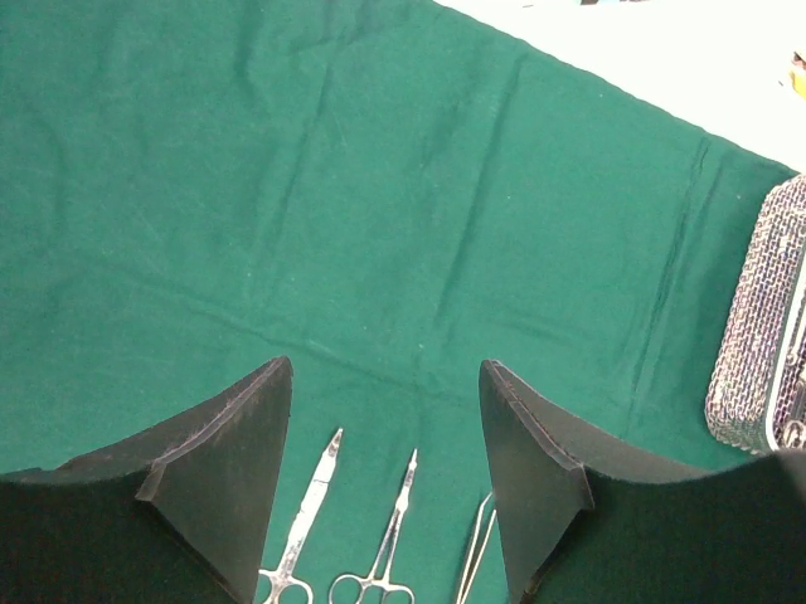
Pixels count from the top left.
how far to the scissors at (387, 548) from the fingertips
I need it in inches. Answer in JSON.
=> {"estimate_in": 10.2}
